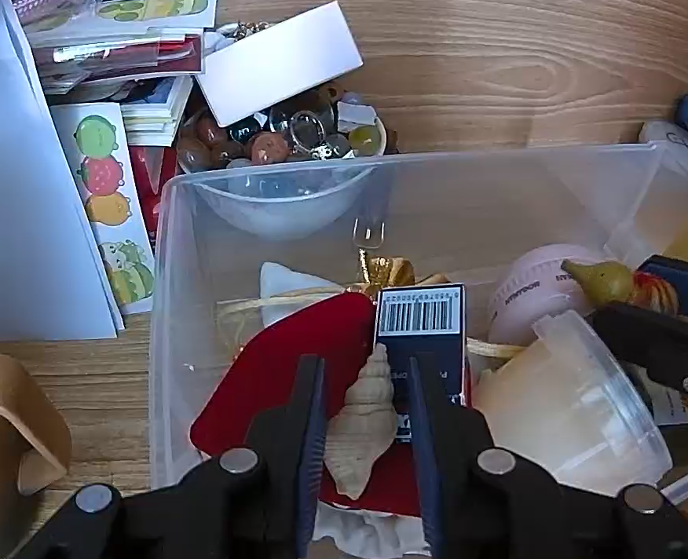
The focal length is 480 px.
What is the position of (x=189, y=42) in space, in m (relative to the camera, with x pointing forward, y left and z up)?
(0.148, 0.055, 0.082)

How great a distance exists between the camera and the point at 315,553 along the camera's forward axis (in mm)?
156

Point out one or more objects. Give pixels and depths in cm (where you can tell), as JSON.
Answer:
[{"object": "red pouch", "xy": [276, 369], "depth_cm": 13.9}, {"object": "cream spiral seashell", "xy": [364, 425], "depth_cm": 12.2}, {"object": "clear plastic bin", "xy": [411, 180]}, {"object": "pale cup", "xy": [576, 407], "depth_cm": 11.3}, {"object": "barcoded box", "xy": [419, 308], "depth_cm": 14.3}]

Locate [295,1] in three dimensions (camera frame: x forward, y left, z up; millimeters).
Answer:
(239, 29, 156)

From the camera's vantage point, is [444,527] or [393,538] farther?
[393,538]

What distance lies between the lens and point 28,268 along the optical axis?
0.18 meters

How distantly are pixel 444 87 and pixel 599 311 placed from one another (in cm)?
21.3

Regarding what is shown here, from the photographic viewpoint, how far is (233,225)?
0.21m

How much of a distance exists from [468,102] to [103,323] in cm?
26.4

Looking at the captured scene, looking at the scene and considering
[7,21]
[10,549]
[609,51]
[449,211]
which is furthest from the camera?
[609,51]

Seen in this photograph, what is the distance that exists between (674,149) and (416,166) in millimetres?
266

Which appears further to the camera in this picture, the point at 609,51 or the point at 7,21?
the point at 609,51

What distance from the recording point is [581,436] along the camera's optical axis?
0.364ft

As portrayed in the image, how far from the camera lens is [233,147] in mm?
216

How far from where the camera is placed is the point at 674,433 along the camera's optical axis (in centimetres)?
14.6

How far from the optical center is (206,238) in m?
0.21

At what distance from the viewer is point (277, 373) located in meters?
0.14

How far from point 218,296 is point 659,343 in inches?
7.43
